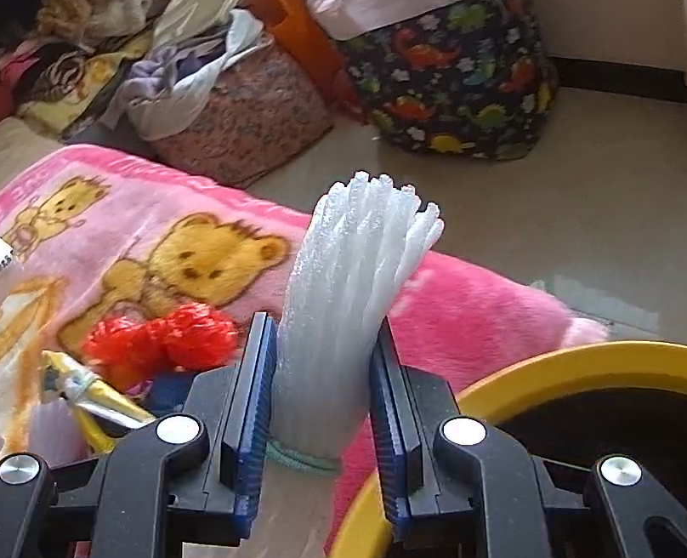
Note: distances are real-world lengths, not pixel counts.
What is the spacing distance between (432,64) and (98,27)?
3.856ft

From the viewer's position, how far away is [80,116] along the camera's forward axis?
4.932 ft

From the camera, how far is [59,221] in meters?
0.655

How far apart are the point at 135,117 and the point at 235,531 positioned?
1.519m

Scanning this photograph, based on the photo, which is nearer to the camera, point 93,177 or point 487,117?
point 93,177

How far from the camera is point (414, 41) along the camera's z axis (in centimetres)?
102.6

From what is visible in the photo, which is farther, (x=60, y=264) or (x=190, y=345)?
(x=60, y=264)

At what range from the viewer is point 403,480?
0.246 feet

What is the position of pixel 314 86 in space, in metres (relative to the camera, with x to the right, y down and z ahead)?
(-0.092, -0.616, 1.597)

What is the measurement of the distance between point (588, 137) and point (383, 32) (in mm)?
594

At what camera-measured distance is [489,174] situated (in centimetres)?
122.3

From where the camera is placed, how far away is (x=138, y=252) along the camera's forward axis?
49.7 cm

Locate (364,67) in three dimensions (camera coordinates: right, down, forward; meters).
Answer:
(0.053, -0.505, 1.184)

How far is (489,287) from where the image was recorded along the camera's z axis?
388mm

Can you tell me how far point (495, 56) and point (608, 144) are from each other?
0.383m

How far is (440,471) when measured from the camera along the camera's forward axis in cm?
7.8

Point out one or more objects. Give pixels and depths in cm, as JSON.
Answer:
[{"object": "yellow wrapper", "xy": [94, 392], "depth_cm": 33.2}, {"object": "floral basket", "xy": [237, 119], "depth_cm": 138.5}, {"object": "yellow-rimmed black bin", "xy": [646, 367], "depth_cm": 25.5}, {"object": "dinosaur-print bag", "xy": [451, 78], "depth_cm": 107.4}, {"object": "red plastic scrap", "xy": [161, 332], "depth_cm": 35.8}]

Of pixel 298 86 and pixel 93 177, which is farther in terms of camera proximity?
pixel 298 86
